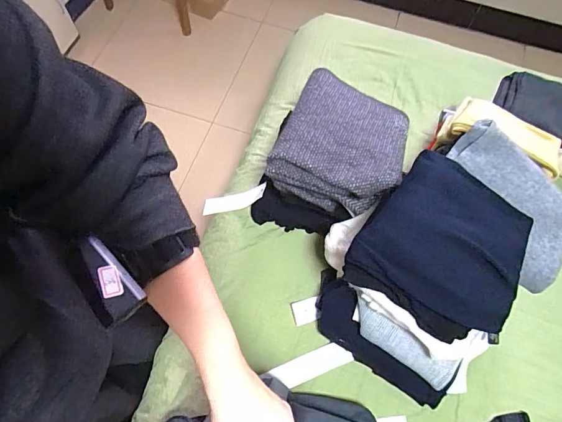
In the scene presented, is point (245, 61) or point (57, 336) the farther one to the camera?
point (245, 61)

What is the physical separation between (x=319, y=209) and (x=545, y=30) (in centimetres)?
141.0

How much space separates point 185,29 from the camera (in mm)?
1578

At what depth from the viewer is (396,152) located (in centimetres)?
72.7

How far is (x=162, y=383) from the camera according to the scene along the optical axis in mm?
727

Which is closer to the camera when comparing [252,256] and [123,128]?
[123,128]

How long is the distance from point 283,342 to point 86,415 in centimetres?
37.3

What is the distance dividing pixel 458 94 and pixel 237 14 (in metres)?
1.022

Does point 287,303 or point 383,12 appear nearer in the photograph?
point 287,303

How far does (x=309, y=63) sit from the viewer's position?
1037mm

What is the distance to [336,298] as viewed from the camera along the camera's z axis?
2.387 ft

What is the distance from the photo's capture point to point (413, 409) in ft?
2.390

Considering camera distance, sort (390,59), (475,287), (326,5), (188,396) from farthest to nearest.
(326,5), (390,59), (188,396), (475,287)

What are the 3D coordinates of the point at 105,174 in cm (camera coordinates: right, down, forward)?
(-12.9, -2.7, 27.7)

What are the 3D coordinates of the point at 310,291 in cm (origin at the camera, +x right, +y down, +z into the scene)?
(6.3, 17.2, 80.6)

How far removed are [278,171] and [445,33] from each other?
133.1 centimetres

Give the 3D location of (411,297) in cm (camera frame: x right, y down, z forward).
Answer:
(19.5, 13.0, 56.4)

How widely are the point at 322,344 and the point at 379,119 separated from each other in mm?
469

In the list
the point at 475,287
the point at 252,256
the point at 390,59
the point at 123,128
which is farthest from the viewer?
the point at 390,59

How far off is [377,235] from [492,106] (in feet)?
1.637

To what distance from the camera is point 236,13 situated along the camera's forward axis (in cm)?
159.8

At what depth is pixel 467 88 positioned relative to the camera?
1012mm

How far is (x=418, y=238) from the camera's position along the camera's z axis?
0.552 metres
